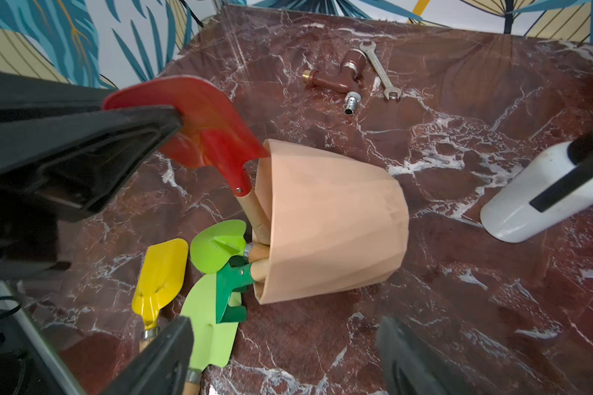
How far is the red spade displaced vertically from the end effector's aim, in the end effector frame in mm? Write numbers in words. Up by forty-three millimetres
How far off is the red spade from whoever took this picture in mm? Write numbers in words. One hundred fifty-eight millimetres
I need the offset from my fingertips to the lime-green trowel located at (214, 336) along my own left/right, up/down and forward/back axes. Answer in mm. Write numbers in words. Left by eighty millimetres, down by one hundred seventy-three millimetres, forward by one hundred thirteen millimetres
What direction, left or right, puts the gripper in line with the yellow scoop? Left
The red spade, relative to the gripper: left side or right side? Left
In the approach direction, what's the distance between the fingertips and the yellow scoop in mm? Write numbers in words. One hundred fifty-nine millimetres
